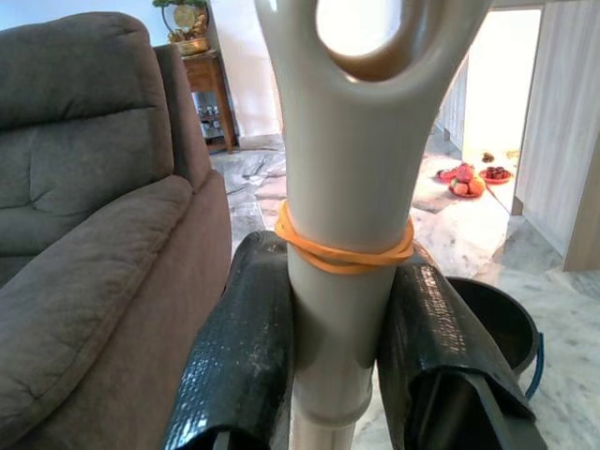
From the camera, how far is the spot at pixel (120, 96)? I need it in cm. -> 93.4 cm
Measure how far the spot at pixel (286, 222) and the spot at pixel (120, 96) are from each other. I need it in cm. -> 102.3 cm
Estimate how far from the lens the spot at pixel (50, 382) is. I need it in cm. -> 52.3 cm
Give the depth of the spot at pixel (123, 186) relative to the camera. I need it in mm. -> 956 mm
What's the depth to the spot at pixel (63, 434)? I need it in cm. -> 53.1 cm
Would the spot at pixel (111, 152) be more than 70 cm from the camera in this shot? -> yes
